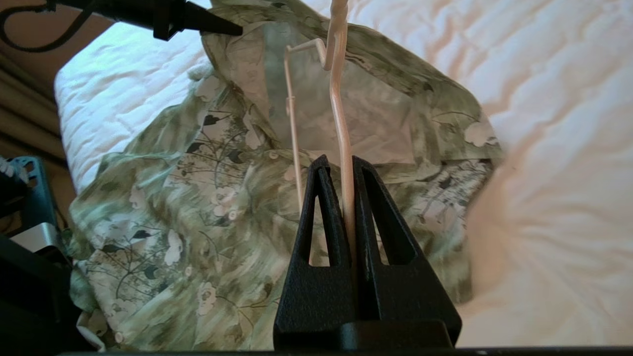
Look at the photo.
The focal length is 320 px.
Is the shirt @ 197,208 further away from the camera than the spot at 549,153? yes
